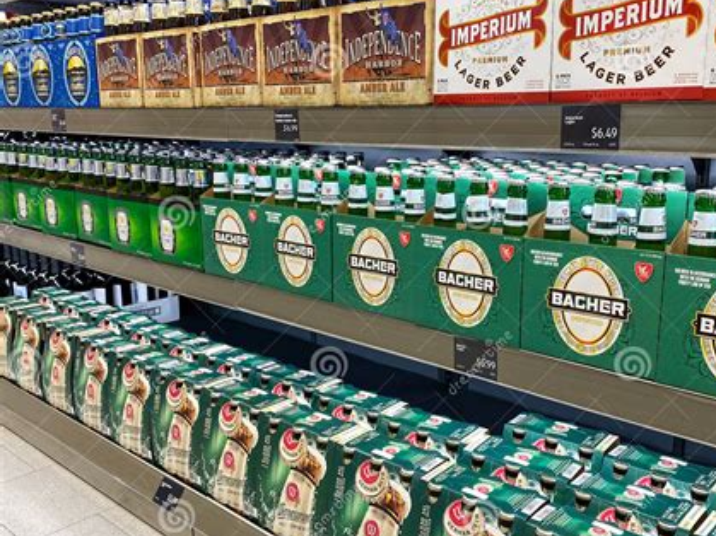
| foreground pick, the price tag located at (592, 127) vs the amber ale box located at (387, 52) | The price tag. |
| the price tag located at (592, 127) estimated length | 0.08 metres. |
